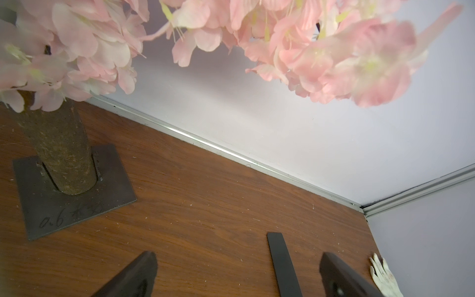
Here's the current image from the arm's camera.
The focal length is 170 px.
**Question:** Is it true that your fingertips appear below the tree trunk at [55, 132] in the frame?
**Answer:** Yep.

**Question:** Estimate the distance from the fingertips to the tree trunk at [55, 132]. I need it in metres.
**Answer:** I estimate 0.234 m.

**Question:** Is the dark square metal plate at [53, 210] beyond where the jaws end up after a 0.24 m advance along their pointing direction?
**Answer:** nope

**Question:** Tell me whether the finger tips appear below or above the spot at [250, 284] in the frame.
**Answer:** The finger tips appear above the spot at [250, 284] in the frame.

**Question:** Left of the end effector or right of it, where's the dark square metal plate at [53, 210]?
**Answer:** Left!

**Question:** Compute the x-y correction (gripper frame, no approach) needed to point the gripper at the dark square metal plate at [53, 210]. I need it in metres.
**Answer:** The gripper should go 0.296 m to the left and 0.104 m down.

